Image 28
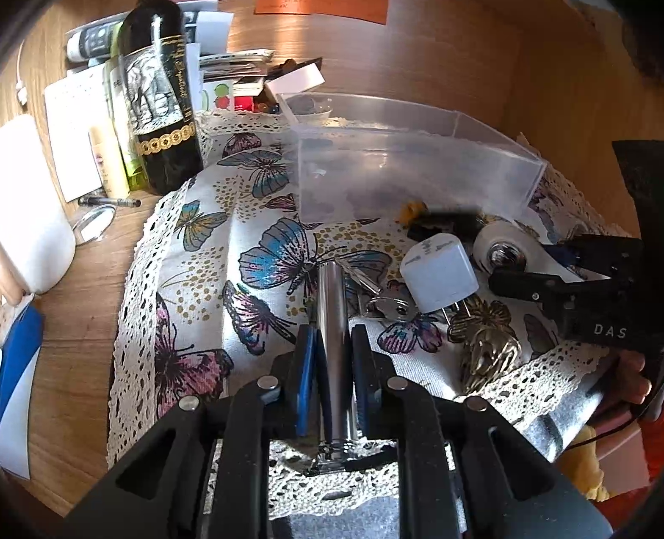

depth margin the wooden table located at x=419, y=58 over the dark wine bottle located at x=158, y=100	167mm.
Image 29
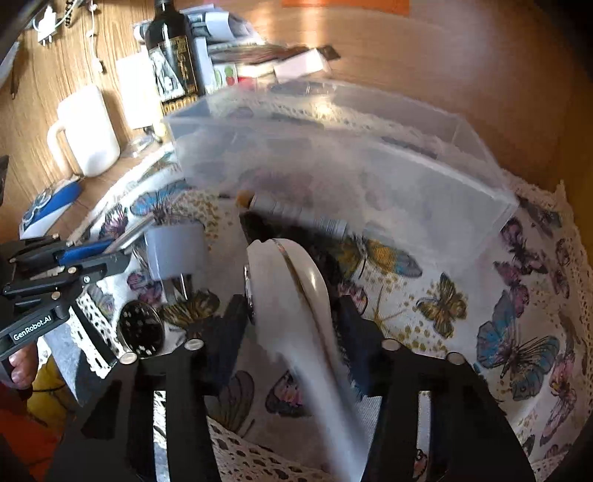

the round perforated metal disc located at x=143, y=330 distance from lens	106mm.
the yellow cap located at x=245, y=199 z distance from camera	160mm.
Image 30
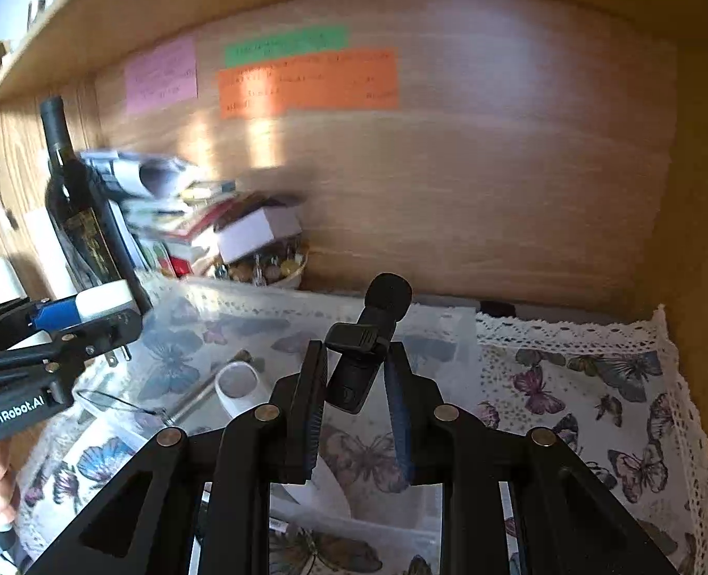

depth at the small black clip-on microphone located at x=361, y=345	133mm.
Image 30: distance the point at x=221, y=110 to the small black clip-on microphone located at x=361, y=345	331mm.
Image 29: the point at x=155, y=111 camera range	293mm.
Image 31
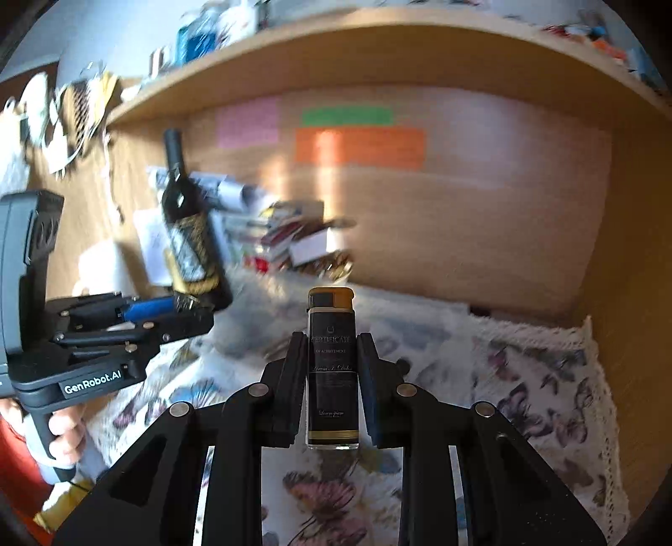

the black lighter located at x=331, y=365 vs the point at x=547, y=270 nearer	The black lighter located at x=331, y=365.
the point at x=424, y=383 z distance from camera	264mm.
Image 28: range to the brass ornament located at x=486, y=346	101mm.
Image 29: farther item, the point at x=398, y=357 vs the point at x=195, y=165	The point at x=195, y=165.
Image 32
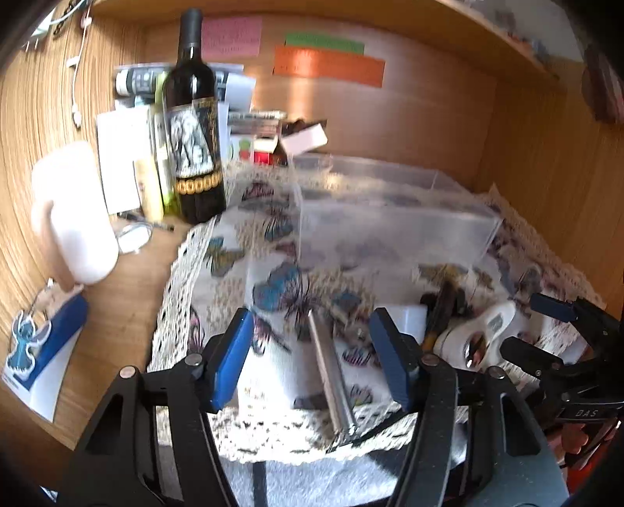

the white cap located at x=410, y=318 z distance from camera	152mm.
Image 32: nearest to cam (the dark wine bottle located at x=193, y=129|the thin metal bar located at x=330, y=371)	The thin metal bar.
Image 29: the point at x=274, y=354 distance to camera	106mm.
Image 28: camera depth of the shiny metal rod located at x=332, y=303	124mm.
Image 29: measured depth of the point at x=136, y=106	294mm.
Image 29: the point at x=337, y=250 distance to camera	152mm.
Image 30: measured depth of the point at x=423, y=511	170mm.
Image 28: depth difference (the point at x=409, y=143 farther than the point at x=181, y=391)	55mm.
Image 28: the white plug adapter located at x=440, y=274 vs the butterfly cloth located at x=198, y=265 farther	The butterfly cloth.
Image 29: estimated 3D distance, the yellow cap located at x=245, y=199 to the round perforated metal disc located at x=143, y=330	112mm.
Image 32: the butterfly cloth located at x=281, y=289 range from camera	213mm.
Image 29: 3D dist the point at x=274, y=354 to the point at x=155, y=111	409mm.
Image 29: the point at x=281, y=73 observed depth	268mm.
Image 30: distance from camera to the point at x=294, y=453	67mm.
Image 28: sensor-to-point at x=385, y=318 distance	138mm.
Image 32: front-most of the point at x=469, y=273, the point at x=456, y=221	The point at x=456, y=221.
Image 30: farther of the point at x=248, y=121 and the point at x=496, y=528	The point at x=248, y=121.
